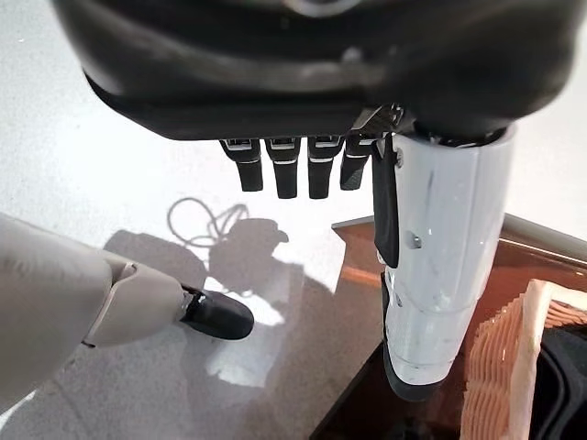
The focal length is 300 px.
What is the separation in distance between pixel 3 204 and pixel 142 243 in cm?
21.6

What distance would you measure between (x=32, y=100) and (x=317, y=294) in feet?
1.998

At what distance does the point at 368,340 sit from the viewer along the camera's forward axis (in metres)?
0.558

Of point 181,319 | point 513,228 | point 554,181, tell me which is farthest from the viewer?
point 554,181

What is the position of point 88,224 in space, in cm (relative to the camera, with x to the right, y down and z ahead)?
(-35.1, 1.4, 48.8)

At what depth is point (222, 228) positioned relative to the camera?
54.1 centimetres

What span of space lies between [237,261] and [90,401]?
292 mm

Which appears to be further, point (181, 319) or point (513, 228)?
point (181, 319)

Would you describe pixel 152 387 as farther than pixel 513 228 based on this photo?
Yes

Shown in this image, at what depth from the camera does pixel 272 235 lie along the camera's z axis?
0.563 m

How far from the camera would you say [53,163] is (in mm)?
495

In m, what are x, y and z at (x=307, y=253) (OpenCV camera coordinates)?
(0.012, 0.073, 0.571)

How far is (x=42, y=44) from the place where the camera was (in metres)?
0.532

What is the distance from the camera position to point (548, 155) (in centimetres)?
73.6

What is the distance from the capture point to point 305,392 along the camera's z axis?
0.513 m

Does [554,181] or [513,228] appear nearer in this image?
[513,228]

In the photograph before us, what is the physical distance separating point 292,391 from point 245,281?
0.669 ft

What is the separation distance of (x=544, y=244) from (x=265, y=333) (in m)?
0.421

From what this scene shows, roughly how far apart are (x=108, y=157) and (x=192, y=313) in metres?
0.315

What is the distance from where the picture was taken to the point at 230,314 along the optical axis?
46.7cm

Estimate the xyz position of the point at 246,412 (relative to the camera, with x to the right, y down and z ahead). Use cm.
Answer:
(-9.0, 32.3, 48.4)

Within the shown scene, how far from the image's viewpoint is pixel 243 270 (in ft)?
1.749

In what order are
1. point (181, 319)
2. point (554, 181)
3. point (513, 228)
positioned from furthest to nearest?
point (554, 181) > point (181, 319) > point (513, 228)
